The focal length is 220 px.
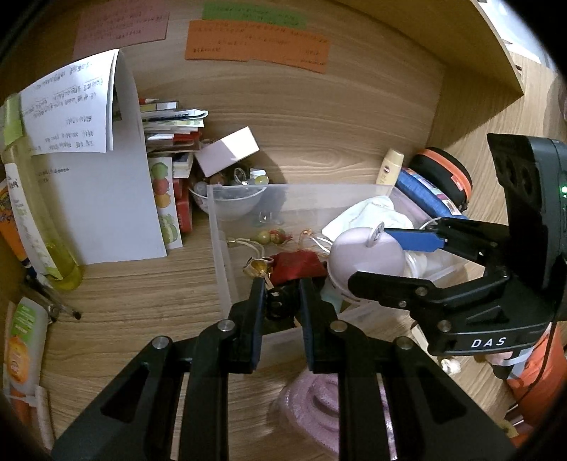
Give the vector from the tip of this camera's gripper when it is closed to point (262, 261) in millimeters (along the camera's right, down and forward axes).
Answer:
(-17, -8, 53)

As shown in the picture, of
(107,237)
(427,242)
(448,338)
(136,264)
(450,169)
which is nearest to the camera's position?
(448,338)

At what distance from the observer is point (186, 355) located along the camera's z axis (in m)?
0.07

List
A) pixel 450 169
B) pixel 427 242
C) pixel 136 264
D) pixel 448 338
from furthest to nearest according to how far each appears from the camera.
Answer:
pixel 450 169 → pixel 136 264 → pixel 427 242 → pixel 448 338

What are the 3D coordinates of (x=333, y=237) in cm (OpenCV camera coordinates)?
(6.5, 1.0, 27.3)

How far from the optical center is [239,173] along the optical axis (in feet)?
0.84

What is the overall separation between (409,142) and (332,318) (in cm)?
48.3

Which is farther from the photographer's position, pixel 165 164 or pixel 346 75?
pixel 346 75

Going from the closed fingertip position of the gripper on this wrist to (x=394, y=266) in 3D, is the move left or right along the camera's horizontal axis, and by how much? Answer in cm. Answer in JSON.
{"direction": "right", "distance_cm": 8.1}

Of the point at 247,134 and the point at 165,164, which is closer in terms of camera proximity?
the point at 165,164

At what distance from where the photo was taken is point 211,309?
18.6 centimetres

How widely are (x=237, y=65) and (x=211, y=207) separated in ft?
0.69

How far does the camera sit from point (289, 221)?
0.885 feet

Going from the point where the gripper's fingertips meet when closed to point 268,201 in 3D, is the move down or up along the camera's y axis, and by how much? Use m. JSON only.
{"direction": "up", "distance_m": 0.065}

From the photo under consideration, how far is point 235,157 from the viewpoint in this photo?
241mm

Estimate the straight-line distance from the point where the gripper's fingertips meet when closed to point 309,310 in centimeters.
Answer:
4.2

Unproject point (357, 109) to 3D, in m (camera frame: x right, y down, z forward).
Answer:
(0.133, -0.212, 0.329)

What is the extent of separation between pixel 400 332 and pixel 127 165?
308 mm

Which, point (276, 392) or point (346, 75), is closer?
point (276, 392)

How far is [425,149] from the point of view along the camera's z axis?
0.39m

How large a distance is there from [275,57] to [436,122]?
1.316ft

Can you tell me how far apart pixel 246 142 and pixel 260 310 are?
0.20 m

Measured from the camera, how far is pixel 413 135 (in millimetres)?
401

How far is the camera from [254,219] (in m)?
0.25

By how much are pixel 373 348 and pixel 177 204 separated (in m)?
0.22

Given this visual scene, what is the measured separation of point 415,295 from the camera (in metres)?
0.10

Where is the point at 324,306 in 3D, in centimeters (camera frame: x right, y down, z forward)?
(1.9, 3.5, 9.4)
